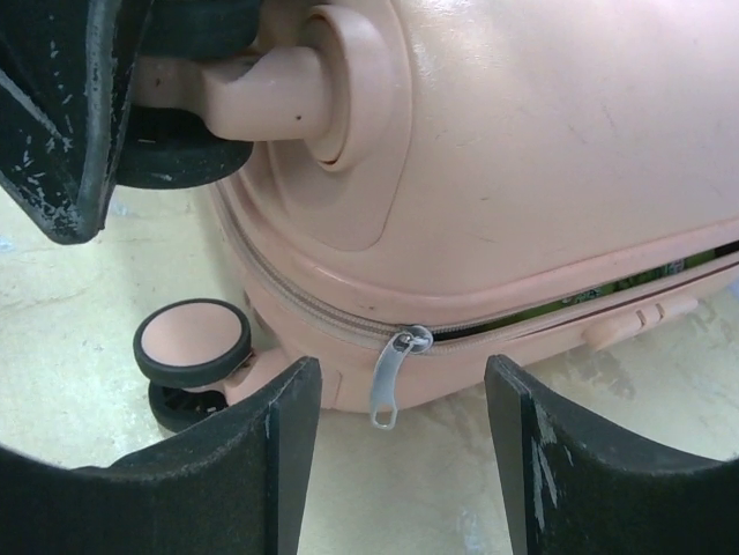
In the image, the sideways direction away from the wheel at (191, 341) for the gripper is right.
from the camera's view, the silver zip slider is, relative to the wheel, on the right.
